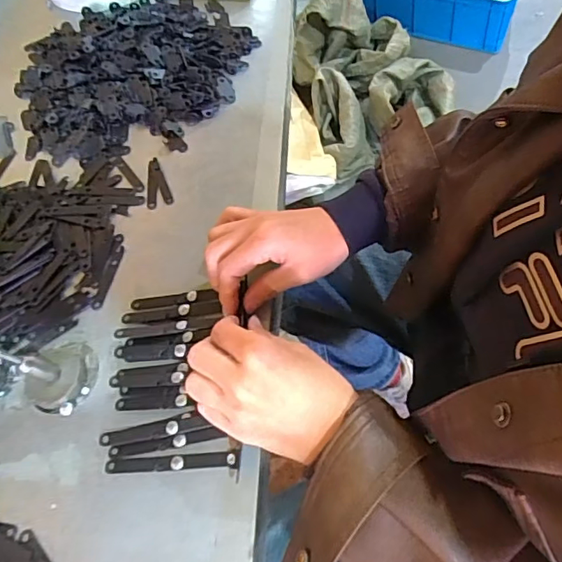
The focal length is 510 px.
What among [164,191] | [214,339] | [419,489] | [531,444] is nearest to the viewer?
[531,444]

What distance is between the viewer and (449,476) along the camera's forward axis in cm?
30.6

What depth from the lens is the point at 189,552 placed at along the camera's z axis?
1.213 feet

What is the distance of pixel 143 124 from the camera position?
0.512 meters

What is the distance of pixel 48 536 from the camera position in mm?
388

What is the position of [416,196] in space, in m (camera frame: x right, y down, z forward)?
(0.103, -0.064, 0.371)

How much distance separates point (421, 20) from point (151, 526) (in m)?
1.544

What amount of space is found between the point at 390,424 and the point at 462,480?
0.161ft

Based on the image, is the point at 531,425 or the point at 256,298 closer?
the point at 531,425

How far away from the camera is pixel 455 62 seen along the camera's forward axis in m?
1.516

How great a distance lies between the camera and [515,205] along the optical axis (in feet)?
0.847

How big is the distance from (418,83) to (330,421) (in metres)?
1.256

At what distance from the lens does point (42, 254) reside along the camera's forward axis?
46.2cm

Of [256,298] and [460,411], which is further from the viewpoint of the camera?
[256,298]

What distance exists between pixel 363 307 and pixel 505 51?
1341 mm

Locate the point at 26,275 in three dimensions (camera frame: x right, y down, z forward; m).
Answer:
(-0.204, -0.011, 0.459)

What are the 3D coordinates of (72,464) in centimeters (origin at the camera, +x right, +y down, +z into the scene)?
(-13.6, 11.7, 40.2)

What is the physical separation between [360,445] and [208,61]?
1.322 feet

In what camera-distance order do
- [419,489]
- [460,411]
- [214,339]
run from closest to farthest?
[460,411] < [419,489] < [214,339]

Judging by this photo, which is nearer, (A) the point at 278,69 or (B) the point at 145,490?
(B) the point at 145,490

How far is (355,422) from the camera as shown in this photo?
0.317 m

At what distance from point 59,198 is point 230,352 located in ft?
0.819

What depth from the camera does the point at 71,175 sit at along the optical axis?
19.62 inches
